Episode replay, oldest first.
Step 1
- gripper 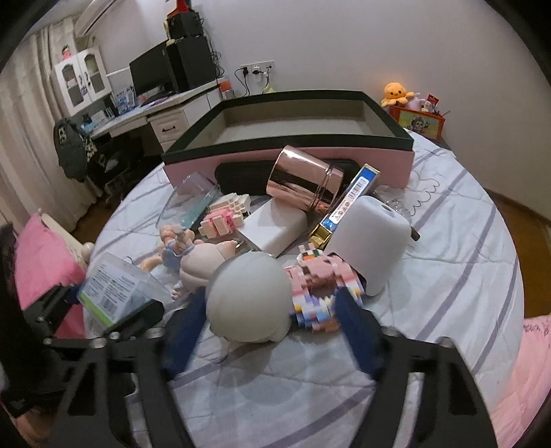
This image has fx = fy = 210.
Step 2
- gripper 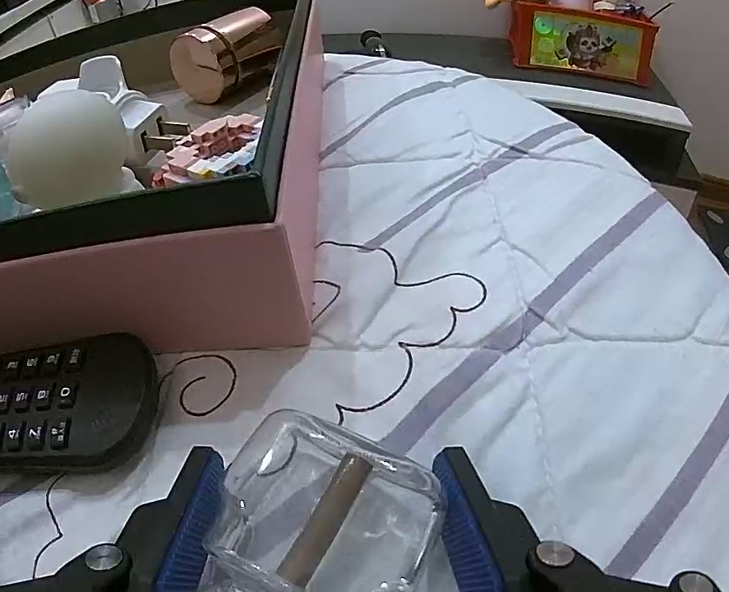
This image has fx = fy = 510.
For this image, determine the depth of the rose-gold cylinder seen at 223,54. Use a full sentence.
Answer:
Seen from the camera, the rose-gold cylinder seen at 223,54 lies at a depth of 9.6 inches.
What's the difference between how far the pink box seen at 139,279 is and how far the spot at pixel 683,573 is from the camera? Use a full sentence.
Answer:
Seen from the camera, the pink box seen at 139,279 lies further off than the spot at pixel 683,573 by about 2.4 inches.
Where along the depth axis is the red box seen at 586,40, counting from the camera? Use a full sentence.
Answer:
The camera's distance to the red box seen at 586,40 comes out to 36.4 inches.
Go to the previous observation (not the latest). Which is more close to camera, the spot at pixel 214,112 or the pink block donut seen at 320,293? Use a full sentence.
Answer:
From the camera's viewpoint, the closer of the spot at pixel 214,112 and the pink block donut seen at 320,293 is the pink block donut seen at 320,293.
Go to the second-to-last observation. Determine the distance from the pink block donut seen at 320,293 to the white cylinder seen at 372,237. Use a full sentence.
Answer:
The distance of the pink block donut seen at 320,293 from the white cylinder seen at 372,237 is about 1.9 inches.
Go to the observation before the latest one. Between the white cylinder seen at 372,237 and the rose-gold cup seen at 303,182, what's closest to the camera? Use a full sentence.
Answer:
Of the white cylinder seen at 372,237 and the rose-gold cup seen at 303,182, the camera is closer to the white cylinder.
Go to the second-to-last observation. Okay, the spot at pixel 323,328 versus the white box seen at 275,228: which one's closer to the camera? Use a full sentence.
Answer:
In the comparison between the spot at pixel 323,328 and the white box seen at 275,228, the closer to the camera is the spot at pixel 323,328.
